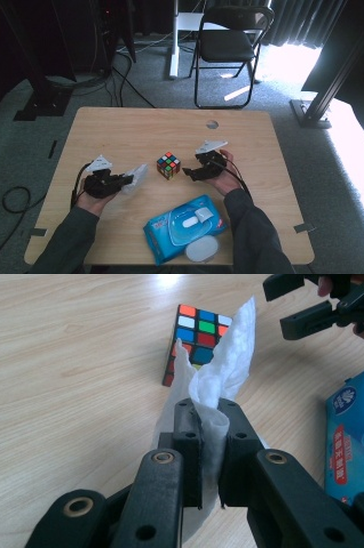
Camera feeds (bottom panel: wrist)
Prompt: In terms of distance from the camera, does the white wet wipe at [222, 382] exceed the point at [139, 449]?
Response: no

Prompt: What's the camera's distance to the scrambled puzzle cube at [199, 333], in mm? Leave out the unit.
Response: 213

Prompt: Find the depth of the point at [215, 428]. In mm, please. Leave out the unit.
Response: 79

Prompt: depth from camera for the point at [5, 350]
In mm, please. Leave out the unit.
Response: 225

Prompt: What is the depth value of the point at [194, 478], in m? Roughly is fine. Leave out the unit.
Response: 0.08

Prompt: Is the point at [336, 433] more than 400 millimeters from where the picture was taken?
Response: no

